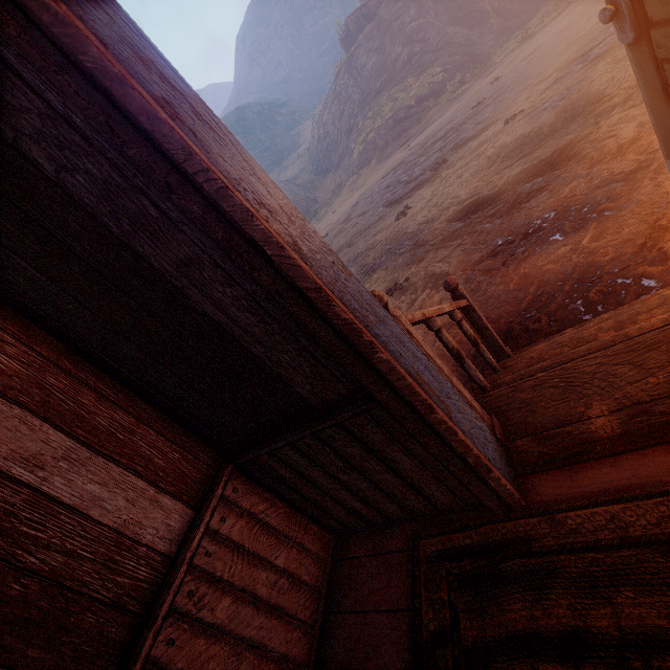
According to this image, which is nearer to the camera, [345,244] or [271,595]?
[271,595]

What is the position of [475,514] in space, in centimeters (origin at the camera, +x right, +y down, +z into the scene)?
(66, 84, 156)

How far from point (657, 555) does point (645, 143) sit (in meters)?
5.28

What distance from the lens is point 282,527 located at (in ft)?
5.89

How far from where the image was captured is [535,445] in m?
1.54

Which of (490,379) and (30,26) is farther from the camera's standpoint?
(490,379)

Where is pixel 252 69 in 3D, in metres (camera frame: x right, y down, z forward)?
(-18.34, -59.22, 74.75)

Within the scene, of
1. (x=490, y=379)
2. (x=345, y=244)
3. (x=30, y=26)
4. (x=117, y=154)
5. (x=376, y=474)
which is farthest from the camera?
(x=345, y=244)

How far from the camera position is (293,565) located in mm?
1743

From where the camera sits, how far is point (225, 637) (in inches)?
54.1

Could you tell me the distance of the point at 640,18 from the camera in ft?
5.23

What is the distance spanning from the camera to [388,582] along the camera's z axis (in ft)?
5.31

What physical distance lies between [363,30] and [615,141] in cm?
3523

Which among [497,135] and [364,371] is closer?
[364,371]

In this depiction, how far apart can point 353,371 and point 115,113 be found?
911mm

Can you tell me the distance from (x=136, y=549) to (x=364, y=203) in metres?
16.3

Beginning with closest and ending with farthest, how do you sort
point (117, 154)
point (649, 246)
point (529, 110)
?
point (117, 154) < point (649, 246) < point (529, 110)

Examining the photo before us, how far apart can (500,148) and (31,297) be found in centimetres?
907

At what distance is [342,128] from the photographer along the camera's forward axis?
100 ft

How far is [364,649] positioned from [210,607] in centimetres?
71

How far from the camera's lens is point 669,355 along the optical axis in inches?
55.9

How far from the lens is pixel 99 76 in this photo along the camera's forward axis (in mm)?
728

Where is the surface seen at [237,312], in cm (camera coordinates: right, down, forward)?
(-34, -8, 117)
